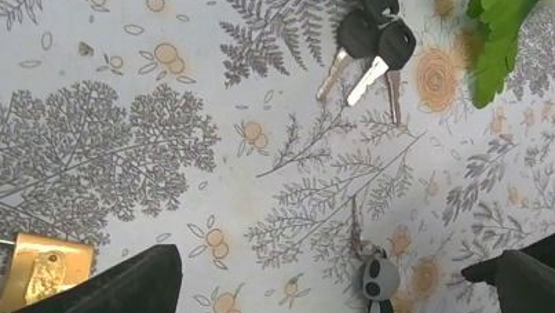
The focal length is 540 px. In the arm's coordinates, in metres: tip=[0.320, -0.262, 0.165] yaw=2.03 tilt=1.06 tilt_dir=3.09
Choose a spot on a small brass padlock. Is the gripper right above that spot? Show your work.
Small brass padlock: pixel (47, 265)
Where the gripper would land: (142, 227)
Offset right in the image ≈ -0.043 m
Offset up in the image ≈ -0.013 m
Image right, in the arm's axes = (cos(yaw), sin(yaw)) = (cos(2.03), sin(2.03)) = (-0.443, 0.896)
Image up, in the arm's axes = (-sin(yaw), cos(yaw)) = (-0.896, -0.443)
Move = offset right · image right + offset up · image up = -0.043 · (-0.443, 0.896) + (-0.013) · (-0.896, -0.443) = (0.031, -0.033) m
New position = tip + move = (0.320, -0.262) + (0.031, -0.033) = (0.351, -0.295) m
Distance to move = √(0.031² + (-0.033)²) = 0.045 m
Lined up (within 0.02 m)? 0.045 ≥ 0.02, so no
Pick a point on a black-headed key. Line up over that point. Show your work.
Black-headed key: pixel (397, 43)
Where the gripper would land: (142, 227)
Offset right in the image ≈ 0.152 m
Offset up in the image ≈ 0.110 m
Image right, in the arm's axes = (cos(yaw), sin(yaw)) = (cos(2.03), sin(2.03)) = (-0.443, 0.896)
Image up, in the arm's axes = (-sin(yaw), cos(yaw)) = (-0.896, -0.443)
Move = offset right · image right + offset up · image up = 0.152 · (-0.443, 0.896) + 0.110 · (-0.896, -0.443) = (-0.166, 0.087) m
New position = tip + move = (0.320, -0.262) + (-0.166, 0.087) = (0.154, -0.175) m
Distance to move = √((-0.166)² + 0.087²) = 0.187 m
Already lined up (within 0.02 m)? 0.187 ≥ 0.02, so no
